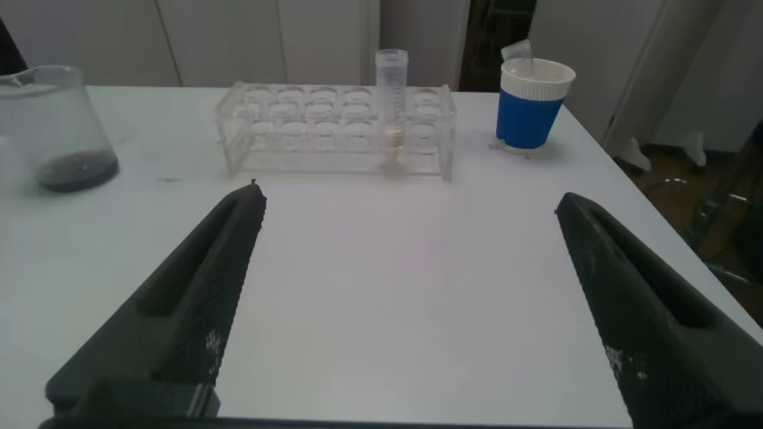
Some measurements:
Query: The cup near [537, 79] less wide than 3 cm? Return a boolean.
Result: false
